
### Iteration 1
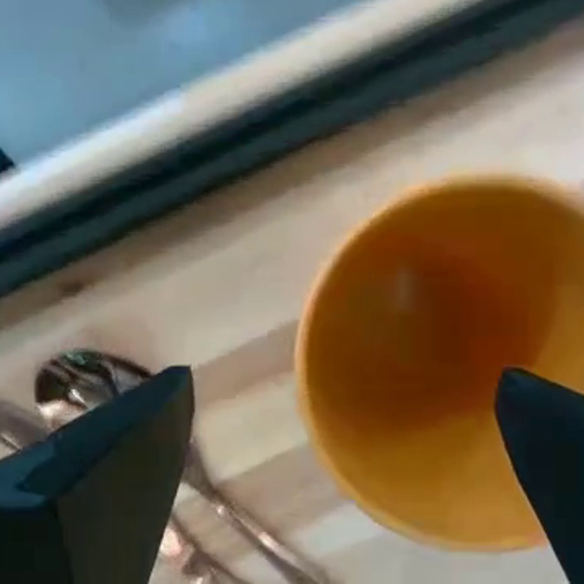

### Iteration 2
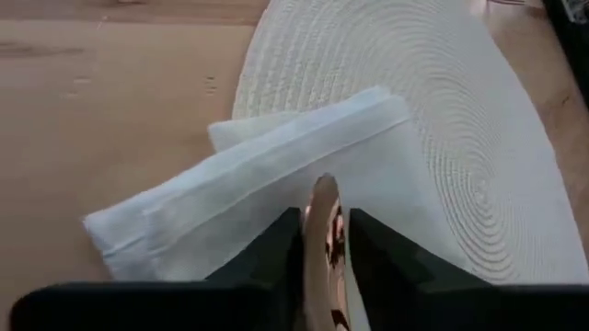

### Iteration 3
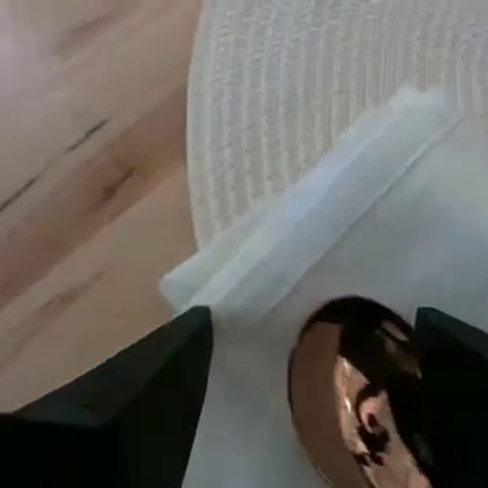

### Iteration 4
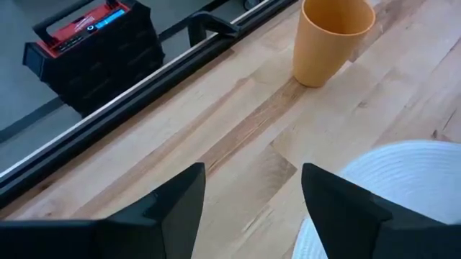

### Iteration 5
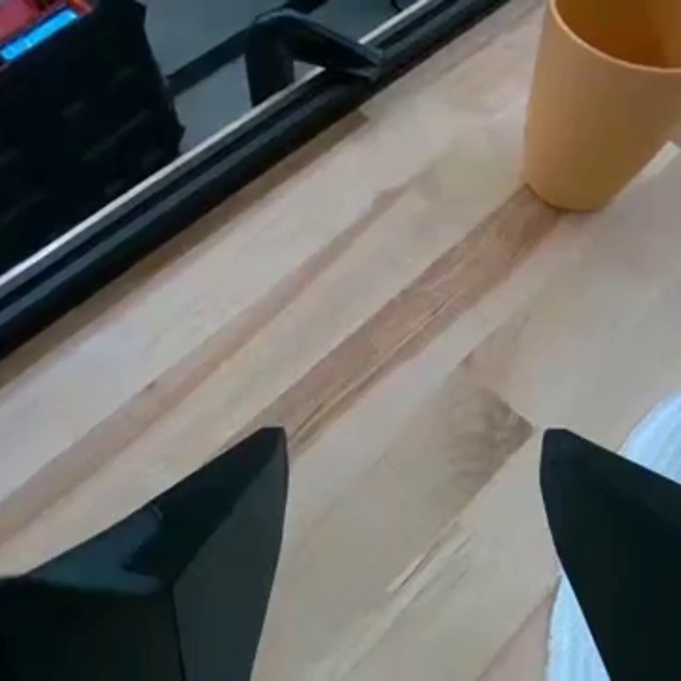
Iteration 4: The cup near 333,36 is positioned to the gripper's right.
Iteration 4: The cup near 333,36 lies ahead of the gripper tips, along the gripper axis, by 18.4cm.
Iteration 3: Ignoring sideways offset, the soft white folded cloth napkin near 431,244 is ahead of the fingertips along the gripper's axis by 2.4cm.
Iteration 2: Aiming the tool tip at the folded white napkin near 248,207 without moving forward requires 2.7cm left and 0.6cm up.
